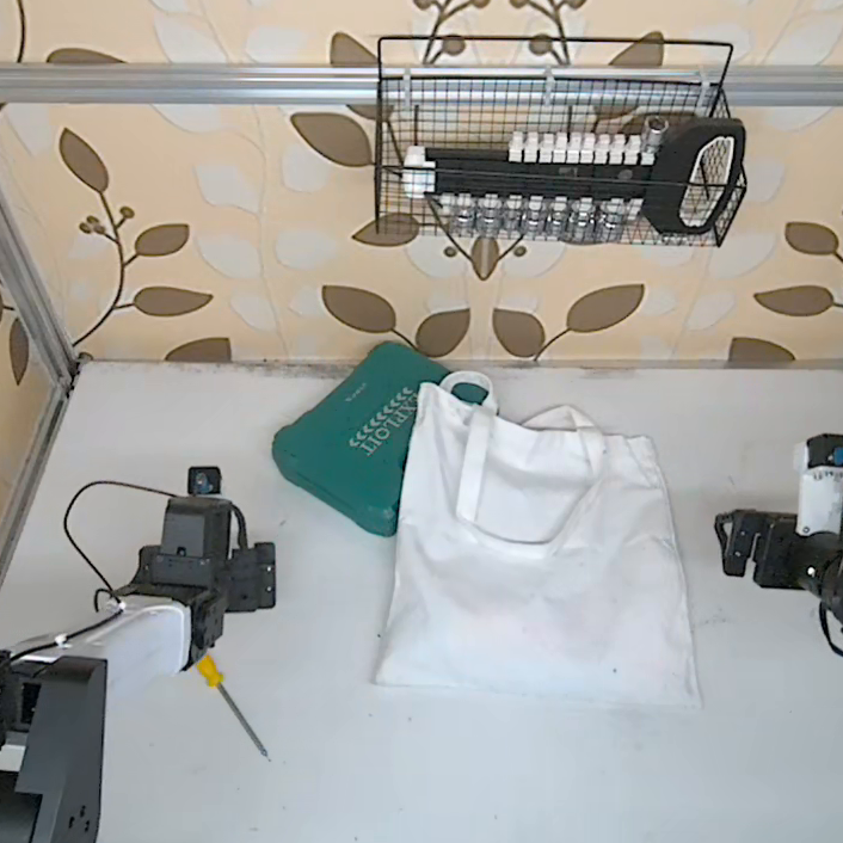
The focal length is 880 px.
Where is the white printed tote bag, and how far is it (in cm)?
(540, 553), 99.3 cm
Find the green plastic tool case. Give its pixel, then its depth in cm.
(346, 450), 107.0 cm
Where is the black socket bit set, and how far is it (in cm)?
(687, 176), 85.1 cm
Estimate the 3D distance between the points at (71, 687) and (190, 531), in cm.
27.6
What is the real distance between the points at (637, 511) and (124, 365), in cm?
72.5
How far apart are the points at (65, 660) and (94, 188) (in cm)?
72.5
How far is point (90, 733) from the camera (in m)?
0.485
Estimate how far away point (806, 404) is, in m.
1.196
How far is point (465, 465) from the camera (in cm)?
101.6
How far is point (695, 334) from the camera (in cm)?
122.4
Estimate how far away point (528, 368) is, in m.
1.245
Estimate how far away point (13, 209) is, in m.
1.077
